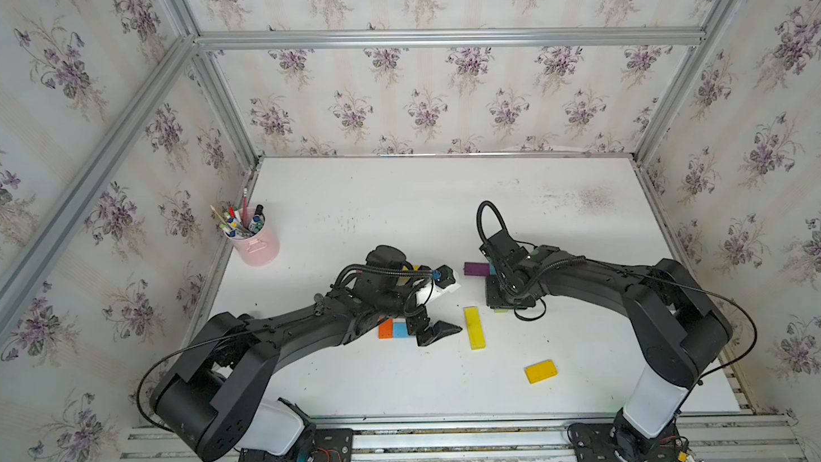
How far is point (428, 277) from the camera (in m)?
0.800
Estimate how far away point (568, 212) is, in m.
1.110
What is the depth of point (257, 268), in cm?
99.5
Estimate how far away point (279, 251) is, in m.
1.035
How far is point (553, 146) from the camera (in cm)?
128.6
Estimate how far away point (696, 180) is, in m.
1.054
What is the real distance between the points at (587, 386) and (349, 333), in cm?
51.3
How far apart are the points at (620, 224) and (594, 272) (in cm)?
58.3
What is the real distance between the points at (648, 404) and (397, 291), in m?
0.428
